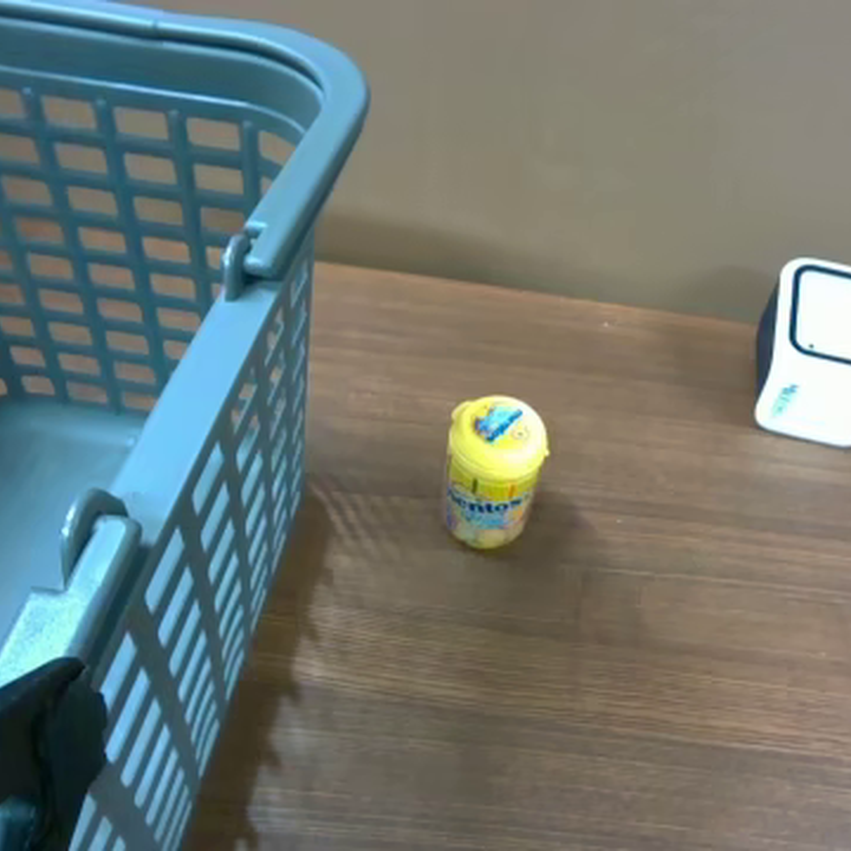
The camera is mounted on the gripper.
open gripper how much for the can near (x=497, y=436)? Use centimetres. 5.2
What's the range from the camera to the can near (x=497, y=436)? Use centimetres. 43.6
